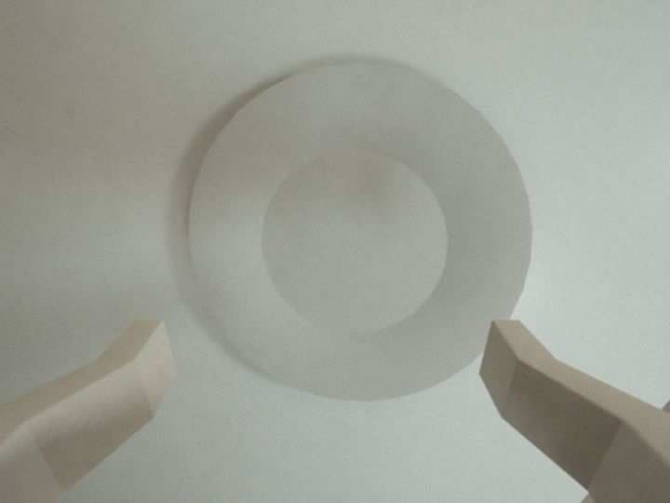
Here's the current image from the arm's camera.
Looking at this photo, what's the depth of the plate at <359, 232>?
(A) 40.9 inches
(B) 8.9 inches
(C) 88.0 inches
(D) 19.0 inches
(B)
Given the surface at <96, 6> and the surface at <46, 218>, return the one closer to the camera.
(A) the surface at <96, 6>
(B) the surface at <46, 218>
(A)
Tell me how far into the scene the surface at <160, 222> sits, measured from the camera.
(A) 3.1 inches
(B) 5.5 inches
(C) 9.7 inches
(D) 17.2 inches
(C)
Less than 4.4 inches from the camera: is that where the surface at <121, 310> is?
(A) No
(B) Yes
(A)
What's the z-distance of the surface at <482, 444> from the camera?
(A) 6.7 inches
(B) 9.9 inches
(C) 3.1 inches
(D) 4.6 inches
(B)
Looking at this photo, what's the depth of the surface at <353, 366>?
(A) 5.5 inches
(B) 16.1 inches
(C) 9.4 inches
(C)
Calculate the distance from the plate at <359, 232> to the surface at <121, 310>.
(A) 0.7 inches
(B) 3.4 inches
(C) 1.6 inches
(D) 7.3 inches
(D)
